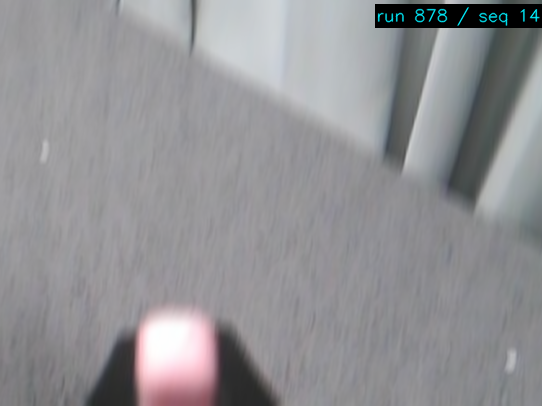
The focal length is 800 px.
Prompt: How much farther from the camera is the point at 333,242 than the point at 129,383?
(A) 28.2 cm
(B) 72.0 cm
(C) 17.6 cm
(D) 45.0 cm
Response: D

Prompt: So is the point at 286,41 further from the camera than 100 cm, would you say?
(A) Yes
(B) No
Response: B

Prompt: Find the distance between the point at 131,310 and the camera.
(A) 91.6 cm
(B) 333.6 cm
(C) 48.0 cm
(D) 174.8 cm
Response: C

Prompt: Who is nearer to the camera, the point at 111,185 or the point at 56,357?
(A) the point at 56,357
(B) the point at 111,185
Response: A

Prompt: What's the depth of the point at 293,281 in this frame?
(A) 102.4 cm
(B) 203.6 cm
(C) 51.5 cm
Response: C

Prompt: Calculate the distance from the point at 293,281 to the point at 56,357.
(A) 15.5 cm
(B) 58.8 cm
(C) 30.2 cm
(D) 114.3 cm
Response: A

